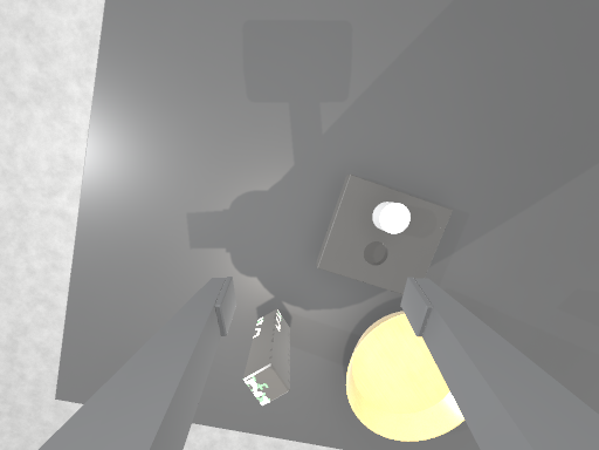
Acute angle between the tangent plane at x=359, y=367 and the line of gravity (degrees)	89°
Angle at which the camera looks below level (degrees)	81°
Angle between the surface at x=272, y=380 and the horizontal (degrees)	1°
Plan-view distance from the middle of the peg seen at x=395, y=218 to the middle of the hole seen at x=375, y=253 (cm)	3 cm
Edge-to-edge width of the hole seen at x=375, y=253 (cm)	2 cm
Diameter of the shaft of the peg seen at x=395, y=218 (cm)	2 cm
